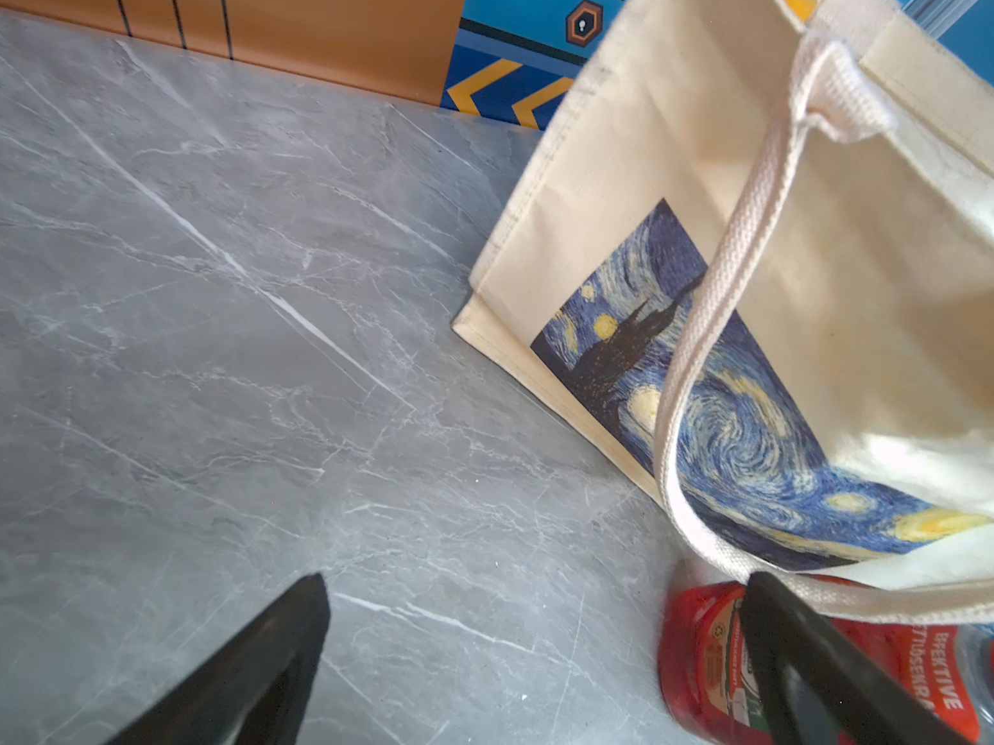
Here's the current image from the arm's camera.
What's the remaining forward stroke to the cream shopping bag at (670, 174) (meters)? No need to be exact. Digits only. 0.14
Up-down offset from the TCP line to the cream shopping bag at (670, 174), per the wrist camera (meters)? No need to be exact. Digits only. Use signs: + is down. -0.07
